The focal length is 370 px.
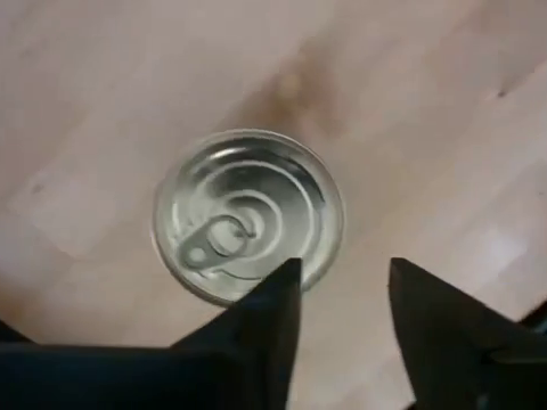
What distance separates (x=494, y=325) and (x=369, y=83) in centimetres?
14.4

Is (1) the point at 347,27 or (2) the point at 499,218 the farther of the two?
(2) the point at 499,218

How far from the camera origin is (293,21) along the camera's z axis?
17.1 cm

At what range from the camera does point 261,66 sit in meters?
0.176

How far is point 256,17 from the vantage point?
0.170 metres

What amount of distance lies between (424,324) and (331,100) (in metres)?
0.132

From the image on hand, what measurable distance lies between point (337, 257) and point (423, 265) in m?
0.053

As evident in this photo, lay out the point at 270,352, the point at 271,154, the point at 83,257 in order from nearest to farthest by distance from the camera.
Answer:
the point at 270,352 < the point at 271,154 < the point at 83,257

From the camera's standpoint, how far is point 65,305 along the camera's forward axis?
0.672 feet

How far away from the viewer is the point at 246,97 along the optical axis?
7.08 inches

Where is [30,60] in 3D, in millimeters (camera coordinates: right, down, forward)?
(-107, -64, 170)

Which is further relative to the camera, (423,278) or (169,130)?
(169,130)

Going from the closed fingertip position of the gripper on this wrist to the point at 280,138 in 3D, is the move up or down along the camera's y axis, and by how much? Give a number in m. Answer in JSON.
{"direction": "up", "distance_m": 0.053}

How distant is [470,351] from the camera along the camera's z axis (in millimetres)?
59

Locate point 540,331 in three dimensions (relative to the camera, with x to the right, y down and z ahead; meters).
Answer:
(0.178, 0.085, 0.231)

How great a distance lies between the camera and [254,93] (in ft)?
0.589

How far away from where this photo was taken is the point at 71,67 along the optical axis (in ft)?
0.563

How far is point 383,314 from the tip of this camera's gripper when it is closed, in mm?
131

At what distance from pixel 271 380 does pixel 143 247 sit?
0.462 feet

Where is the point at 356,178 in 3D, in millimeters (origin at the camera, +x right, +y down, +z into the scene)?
(44, -14, 195)

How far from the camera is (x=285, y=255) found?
15.3cm

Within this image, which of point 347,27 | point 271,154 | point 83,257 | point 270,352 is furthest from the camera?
point 83,257

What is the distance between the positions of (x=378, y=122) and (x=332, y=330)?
0.125m

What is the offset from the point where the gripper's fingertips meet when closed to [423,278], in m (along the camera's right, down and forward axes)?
(0.018, -0.002, -0.021)

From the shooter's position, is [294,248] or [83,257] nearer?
[294,248]

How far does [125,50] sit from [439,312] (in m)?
0.168

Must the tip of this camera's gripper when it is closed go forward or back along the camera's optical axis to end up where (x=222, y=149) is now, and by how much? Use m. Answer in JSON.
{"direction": "forward", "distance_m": 0.035}
